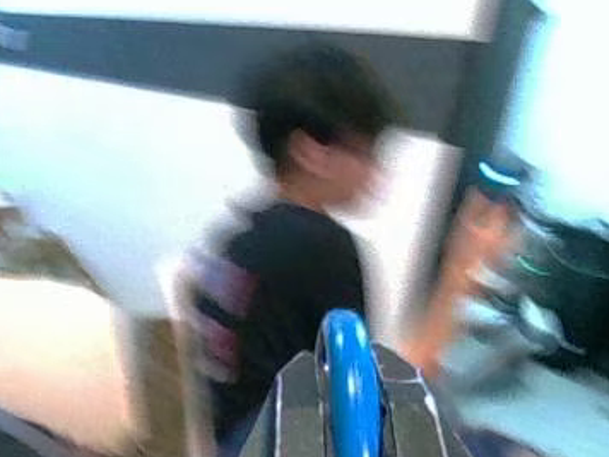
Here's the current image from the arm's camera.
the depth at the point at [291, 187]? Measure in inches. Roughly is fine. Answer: The point at [291, 187] sits about 40 in away.
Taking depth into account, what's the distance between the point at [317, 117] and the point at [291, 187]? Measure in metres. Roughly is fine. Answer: It's about 0.11 m.
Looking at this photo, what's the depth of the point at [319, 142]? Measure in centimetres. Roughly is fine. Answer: I'd estimate 97 cm.
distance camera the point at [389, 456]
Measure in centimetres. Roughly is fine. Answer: Estimated at 8 cm.
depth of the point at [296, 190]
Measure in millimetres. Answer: Somewhere near 1004 mm.
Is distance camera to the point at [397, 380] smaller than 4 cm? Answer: no
